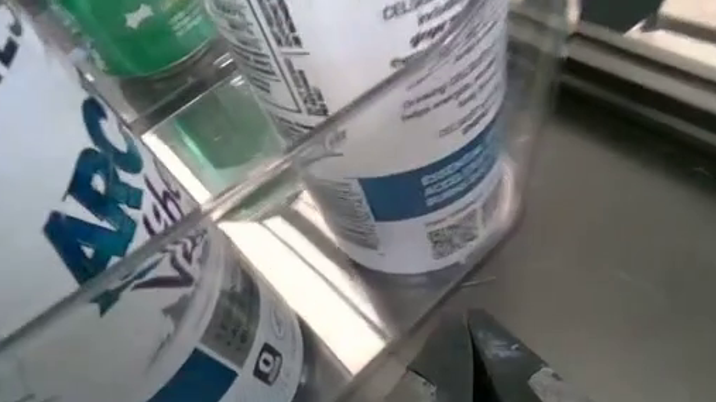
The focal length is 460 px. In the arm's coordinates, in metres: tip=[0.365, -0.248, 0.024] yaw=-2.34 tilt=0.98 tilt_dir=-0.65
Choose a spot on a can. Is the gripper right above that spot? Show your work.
Can: at (341, 34)
Spot straight below the gripper: (461, 367)
Error right in the image ~ -0.014 m
Error up in the image ~ 0.031 m
Image right, in the arm's axes = (cos(yaw), sin(yaw)) = (cos(-2.34), sin(-2.34)) = (-0.696, -0.718)
Image up, in the arm's axes = (-sin(yaw), cos(yaw)) = (0.718, -0.696)
Move = error right * image right + error up * image up = -0.014 * (-0.696, -0.718) + 0.031 * (0.718, -0.696) = (0.032, -0.012) m
Goal = tip + move = (0.365, -0.248) + (0.032, -0.012) = (0.397, -0.260) m
Length of the move = sqrt(0.032**2 + (-0.012)**2) = 0.034 m
Lined up (within 0.02 m)? 0.034 >= 0.02, so no
